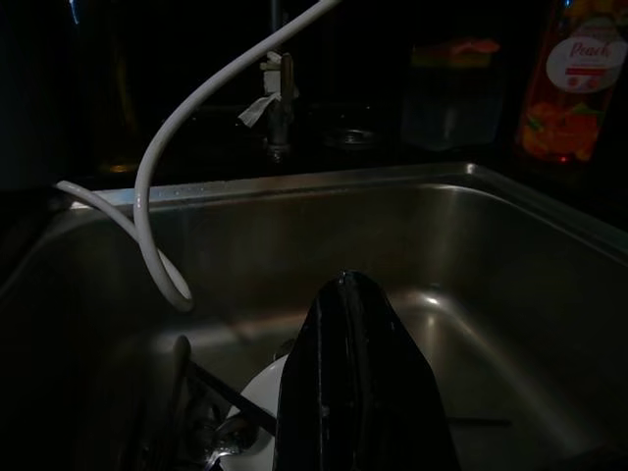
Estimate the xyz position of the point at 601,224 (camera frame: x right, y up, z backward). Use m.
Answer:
(0.285, 0.003, -0.383)

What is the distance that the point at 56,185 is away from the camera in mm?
411

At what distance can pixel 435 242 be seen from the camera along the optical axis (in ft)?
1.781

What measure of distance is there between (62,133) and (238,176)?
0.188m

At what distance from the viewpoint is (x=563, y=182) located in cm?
45.0

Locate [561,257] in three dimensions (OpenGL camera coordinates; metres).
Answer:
(0.259, -0.031, -0.403)

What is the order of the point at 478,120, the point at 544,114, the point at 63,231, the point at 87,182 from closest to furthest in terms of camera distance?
1. the point at 63,231
2. the point at 87,182
3. the point at 544,114
4. the point at 478,120

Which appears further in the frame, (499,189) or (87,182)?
(499,189)

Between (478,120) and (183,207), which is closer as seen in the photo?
(183,207)

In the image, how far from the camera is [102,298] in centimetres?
41.8

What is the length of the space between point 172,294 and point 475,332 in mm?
393

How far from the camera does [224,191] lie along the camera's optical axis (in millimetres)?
466

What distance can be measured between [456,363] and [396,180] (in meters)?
0.244

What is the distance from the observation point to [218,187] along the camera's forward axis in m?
0.466

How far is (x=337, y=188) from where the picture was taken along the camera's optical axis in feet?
1.628

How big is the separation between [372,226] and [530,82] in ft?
0.877

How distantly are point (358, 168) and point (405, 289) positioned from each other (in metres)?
0.192

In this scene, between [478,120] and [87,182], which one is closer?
[87,182]

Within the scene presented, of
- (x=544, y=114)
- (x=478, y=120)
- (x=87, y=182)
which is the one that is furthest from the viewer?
(x=478, y=120)

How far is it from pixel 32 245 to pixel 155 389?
201mm

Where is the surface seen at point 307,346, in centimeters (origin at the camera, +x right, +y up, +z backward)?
(-0.1, -2.4, -7.8)

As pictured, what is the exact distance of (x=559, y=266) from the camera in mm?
405

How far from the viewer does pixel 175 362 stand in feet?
1.554
